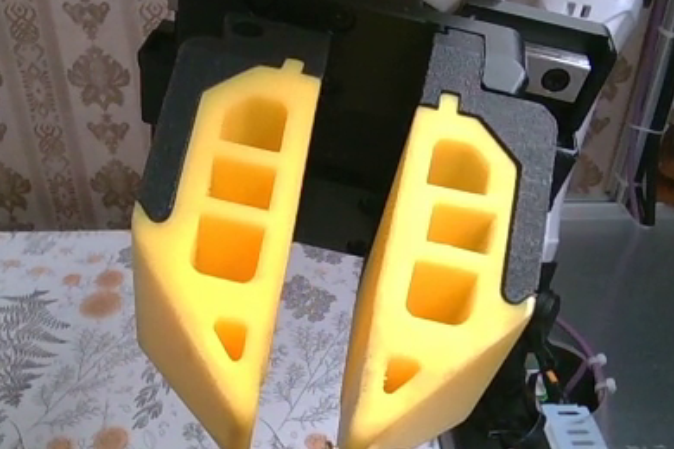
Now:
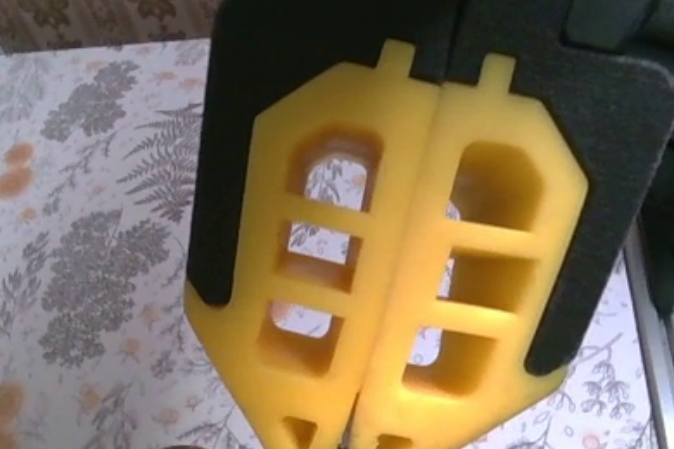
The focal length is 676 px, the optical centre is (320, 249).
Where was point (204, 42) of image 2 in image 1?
[55, 234]
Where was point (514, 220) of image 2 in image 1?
moved
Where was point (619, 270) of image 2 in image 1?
[433, 444]
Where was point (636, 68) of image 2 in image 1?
moved
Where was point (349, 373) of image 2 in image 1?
moved
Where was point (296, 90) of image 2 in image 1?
moved
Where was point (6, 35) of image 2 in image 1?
out of view
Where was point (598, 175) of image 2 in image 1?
moved
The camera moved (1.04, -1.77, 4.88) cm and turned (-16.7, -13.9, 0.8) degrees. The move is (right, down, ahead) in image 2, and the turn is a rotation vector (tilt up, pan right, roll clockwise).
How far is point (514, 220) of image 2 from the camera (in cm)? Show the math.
In image 1: it moved, so can't triangulate
Depth ≈ 8.6 cm
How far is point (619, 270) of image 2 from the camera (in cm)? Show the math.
In image 1: (433, 444)
Lens distortion: small
Without the rotation = (433, 444) rotated by (16.7, 13.9, -0.8) degrees = (606, 245)
Shift in y = 245 − 270 = -25 px
Pixels from centre = 245 − 249 = -4 px
Depth = (focal length × move down − pixels from centre × move ahead) / shift = (676 × (-1.77) − (-4) × 4.88) / (-25) = (-1196.52 − (-19.52)) / (-25) = -1177 / (-25) = 47.1 cm
